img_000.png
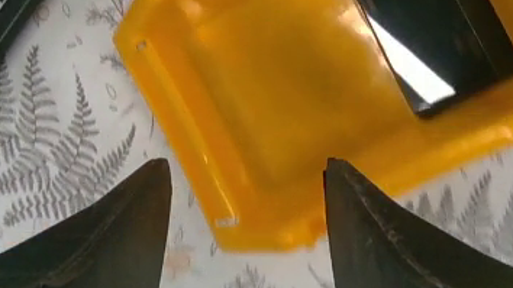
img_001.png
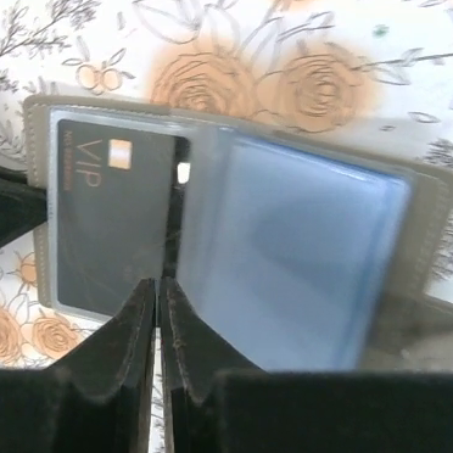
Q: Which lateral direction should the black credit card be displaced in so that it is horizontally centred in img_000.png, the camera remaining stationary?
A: left
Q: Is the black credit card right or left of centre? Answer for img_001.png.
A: left
